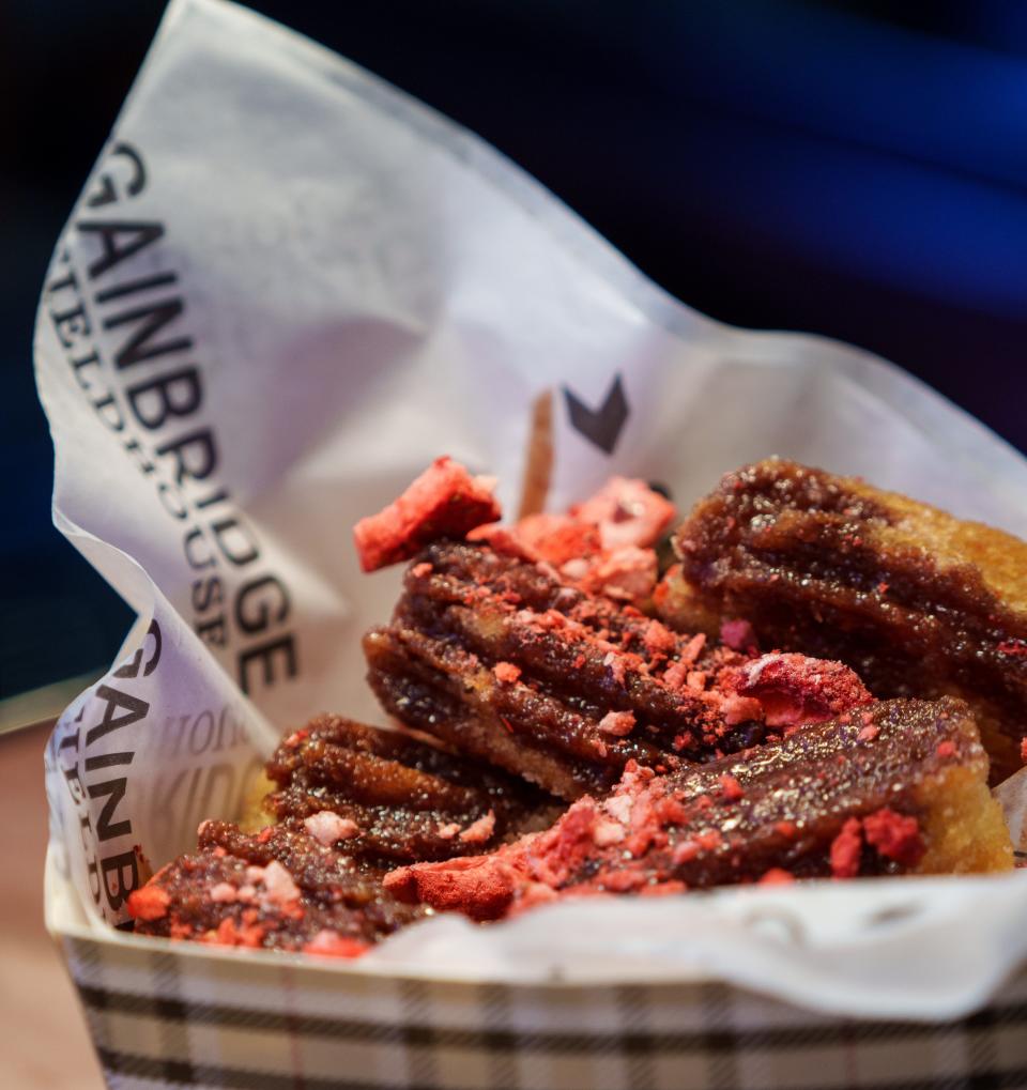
Prompt: Need the farther of the churro bite at [755, 820] and the red strawberry crumb at [425, 515] from the camera.
Response: Of the two, the churro bite at [755, 820] and the red strawberry crumb at [425, 515], the farther is the red strawberry crumb.

Prompt: What's the real length of the red strawberry crumb at [425, 515], longest dimension (inches)?
Response: The real-world length of the red strawberry crumb at [425, 515] comes to approximately 0.7 inches.

Prompt: Guess the length of the churro bite at [755, 820]. Give it in inches.
Response: End to end, the churro bite at [755, 820] spans about 2.1 inches.

